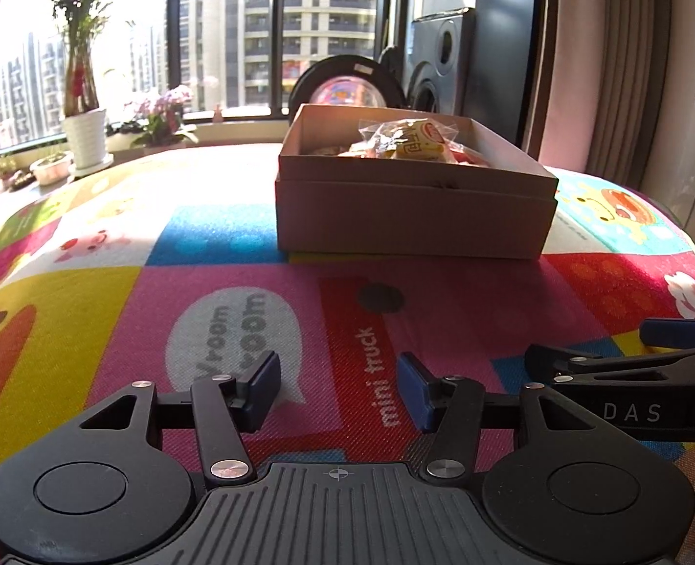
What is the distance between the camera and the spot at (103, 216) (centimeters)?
27.4 centimeters
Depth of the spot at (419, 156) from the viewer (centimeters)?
25.3 centimeters
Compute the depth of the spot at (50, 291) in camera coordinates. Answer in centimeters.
18.7 centimeters
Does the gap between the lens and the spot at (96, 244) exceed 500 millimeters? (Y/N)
N
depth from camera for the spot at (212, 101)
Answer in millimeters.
2130 millimeters
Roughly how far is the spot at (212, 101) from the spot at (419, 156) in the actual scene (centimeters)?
239.0 centimeters
